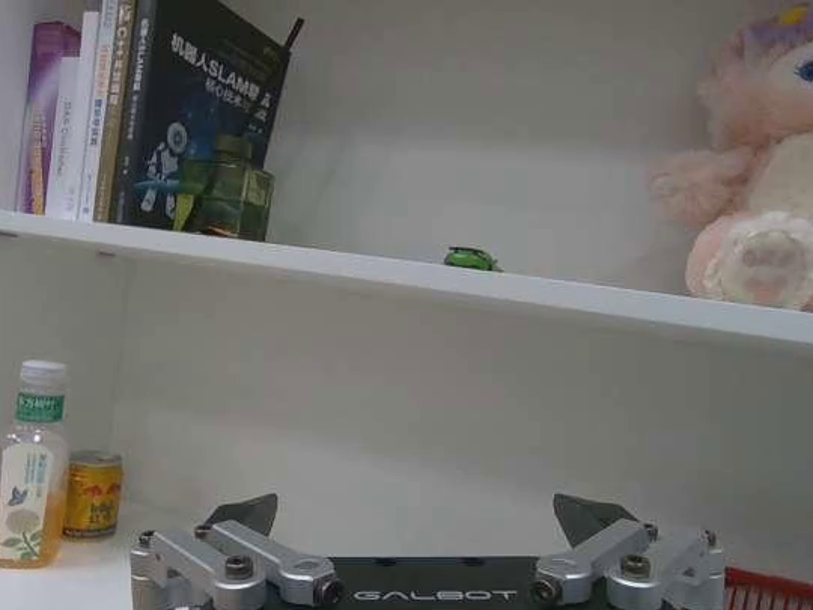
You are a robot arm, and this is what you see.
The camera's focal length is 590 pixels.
Q: Find the distance between the bottle at (30, 485) and the camera. Roughly is fine. Tell me briefly.
A: 22 inches.
Q: How far apart are the small can at (95, 496) and the bottle at (30, 485) in real space, point to point? Roughly is fine. Tell me briefly.
A: It's about 4 inches.
Q: Where along the depth axis is the small can at (95, 496), counting from the camera? Roughly is fine. Tell me briefly.
A: About 26 inches from the camera.
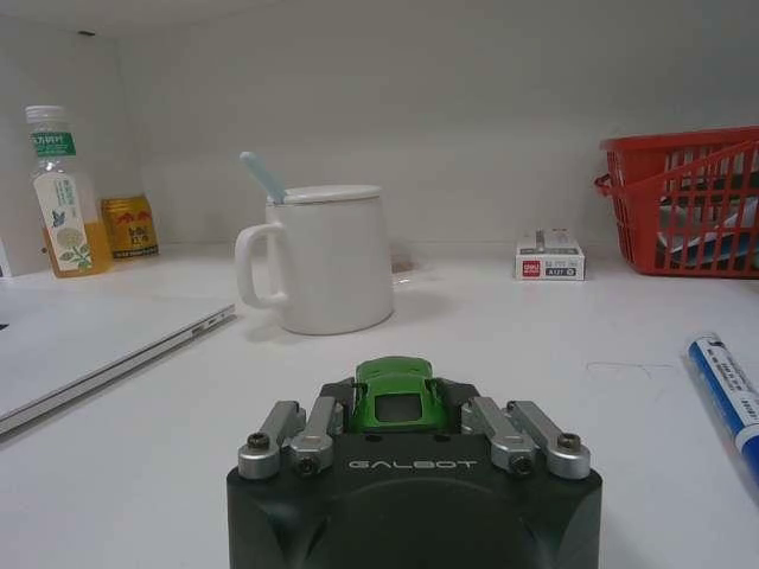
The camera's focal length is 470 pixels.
Q: Find the distance between the white mug at (321, 259) and the camera. Roughly is fine. Tell me briefly.
A: 12 inches.
Q: How far apart are the white table at (557, 379) and the white mug at (321, 259) in real space, point to point? Roughly is fine. Tell me briefly.
A: It's about 6 inches.
Q: Where along the depth axis is the white table at (557, 379), counting from the camera? Roughly is fine. Tell me briefly.
A: About 9 inches from the camera.
